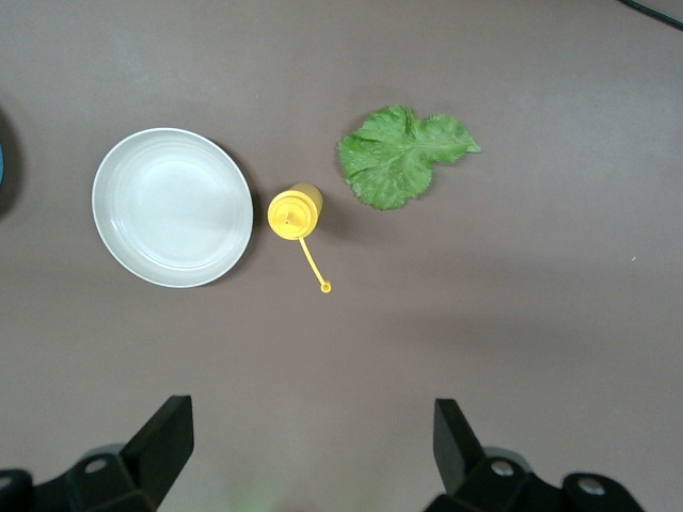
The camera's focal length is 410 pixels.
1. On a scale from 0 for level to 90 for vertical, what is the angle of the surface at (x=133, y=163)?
23 degrees
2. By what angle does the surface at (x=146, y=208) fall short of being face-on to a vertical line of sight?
2 degrees
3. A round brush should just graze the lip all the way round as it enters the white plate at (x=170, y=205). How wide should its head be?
185 millimeters
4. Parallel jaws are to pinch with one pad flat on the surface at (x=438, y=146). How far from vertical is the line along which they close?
17 degrees
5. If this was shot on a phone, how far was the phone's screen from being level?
14 degrees
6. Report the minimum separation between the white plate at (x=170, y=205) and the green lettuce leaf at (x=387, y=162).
117 millimeters
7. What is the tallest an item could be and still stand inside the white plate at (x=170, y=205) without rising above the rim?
19 millimeters
